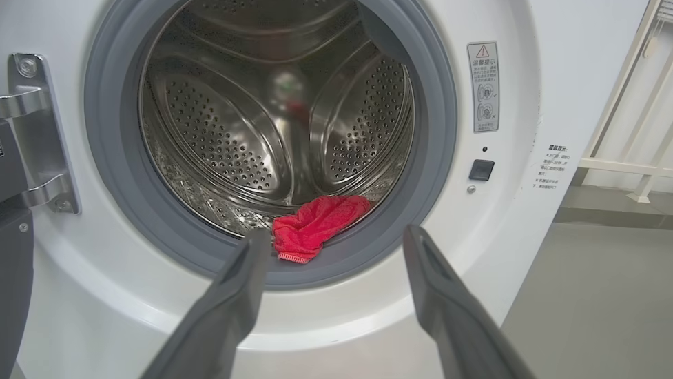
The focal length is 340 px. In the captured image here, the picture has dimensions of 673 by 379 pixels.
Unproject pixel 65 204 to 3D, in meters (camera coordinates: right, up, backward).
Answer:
(-0.245, -0.014, -0.296)

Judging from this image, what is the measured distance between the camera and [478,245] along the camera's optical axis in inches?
14.62

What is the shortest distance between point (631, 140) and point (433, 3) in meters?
1.415

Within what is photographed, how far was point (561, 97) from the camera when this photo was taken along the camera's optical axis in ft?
0.961

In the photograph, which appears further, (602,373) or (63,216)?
(602,373)

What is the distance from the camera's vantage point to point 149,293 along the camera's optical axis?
361mm

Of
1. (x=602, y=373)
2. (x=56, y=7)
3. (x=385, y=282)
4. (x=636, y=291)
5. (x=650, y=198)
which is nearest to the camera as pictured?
(x=56, y=7)

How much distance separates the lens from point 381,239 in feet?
1.218

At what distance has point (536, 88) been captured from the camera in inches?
11.39

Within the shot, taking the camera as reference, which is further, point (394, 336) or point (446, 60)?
point (394, 336)

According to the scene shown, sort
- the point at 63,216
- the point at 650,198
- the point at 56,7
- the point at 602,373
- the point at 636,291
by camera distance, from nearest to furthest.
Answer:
1. the point at 56,7
2. the point at 63,216
3. the point at 602,373
4. the point at 636,291
5. the point at 650,198

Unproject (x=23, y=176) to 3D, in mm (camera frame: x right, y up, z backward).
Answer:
(-238, 9, -244)

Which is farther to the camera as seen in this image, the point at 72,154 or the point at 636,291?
the point at 636,291

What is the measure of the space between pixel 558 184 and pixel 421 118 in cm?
15.8

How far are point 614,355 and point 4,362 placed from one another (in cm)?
101.7

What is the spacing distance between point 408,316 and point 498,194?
0.577 ft

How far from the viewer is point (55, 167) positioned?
0.278 metres

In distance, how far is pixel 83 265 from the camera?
33.0 centimetres

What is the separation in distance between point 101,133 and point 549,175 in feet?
1.350

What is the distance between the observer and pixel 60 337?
0.356 m

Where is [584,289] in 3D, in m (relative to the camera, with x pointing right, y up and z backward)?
(0.685, -0.279, -0.920)

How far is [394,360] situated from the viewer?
44.2cm

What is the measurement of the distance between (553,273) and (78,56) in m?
1.152
